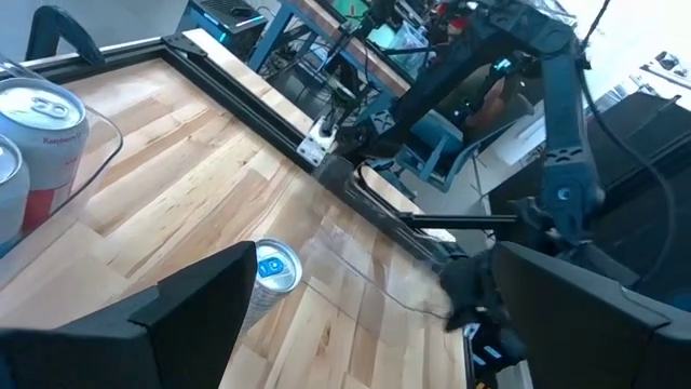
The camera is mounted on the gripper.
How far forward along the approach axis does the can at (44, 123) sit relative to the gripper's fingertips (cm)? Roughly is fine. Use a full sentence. The forward offset of the can at (44, 123) from the gripper's fingertips along the tool axis is 16 cm.
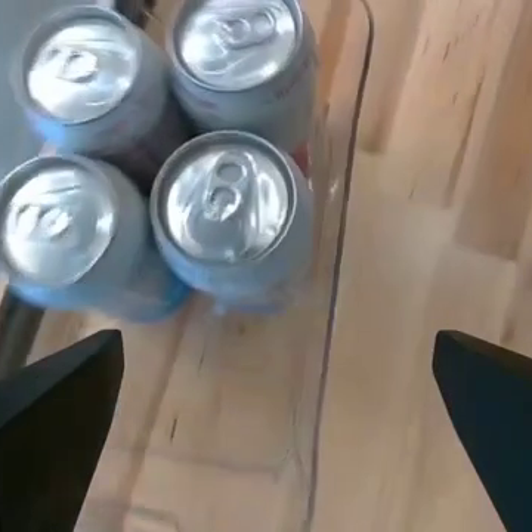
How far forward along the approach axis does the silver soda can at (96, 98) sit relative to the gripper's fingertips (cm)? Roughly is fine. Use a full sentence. The forward offset of the silver soda can at (96, 98) from the gripper's fingertips along the tool axis is 11 cm.
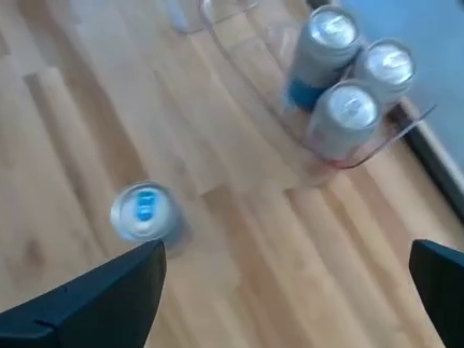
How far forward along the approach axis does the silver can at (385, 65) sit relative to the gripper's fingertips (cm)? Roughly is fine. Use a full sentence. The forward offset of the silver can at (385, 65) from the gripper's fingertips along the tool axis is 28 cm.
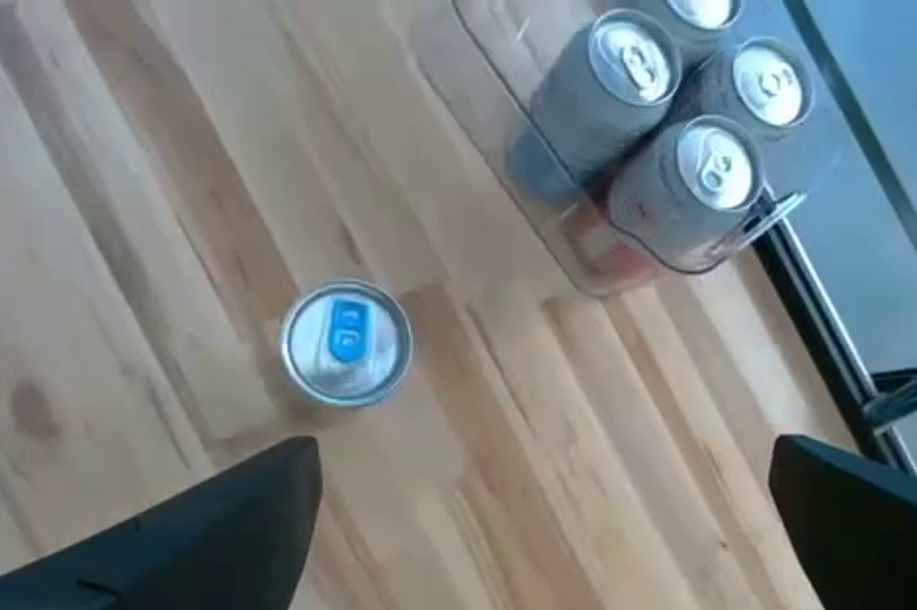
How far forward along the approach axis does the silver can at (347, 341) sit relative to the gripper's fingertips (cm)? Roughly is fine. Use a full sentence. The forward offset of the silver can at (347, 341) from the gripper's fingertips along the tool axis is 14 cm.
